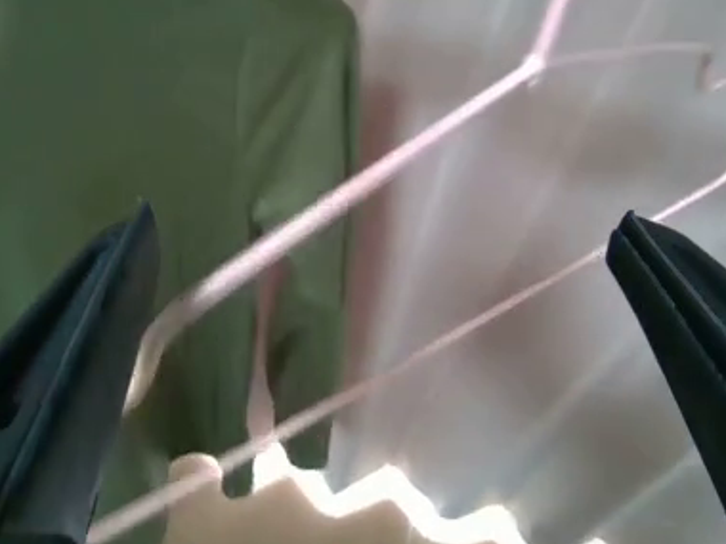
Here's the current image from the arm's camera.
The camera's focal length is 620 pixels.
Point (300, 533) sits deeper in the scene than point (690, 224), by 0.443 m.
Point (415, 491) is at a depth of 1.039 m.
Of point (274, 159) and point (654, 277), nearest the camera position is point (654, 277).
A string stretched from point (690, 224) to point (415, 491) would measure 0.685 m.
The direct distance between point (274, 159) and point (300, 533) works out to 0.707 m.
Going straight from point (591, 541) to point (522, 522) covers 0.110 m.
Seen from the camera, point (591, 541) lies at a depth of 1.023 m.
